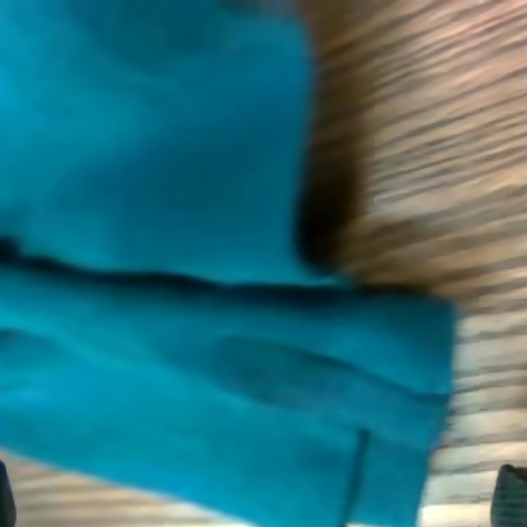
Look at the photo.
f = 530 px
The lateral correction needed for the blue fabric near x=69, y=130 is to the left.
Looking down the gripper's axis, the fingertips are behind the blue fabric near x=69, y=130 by 34 mm.
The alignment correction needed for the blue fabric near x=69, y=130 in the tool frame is 38 mm to the left and 57 mm up.
